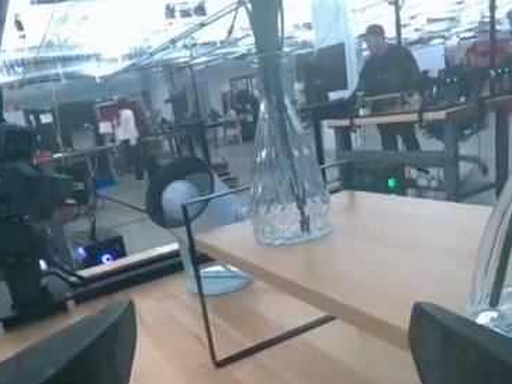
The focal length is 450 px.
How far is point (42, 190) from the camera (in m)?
0.557
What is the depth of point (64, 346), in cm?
7.8
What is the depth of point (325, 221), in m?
0.376
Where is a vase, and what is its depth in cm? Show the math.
Location: (289, 189)
Endpoints: (273, 54), (292, 242)
Size in pixels = √((292 − 273)² + (242 − 54)²) = 189 px
True size ≈ 15.0 cm
Distance from the camera = focal length × true size / size in pixels = 450 × 15.0 / 189 = 35.7 cm
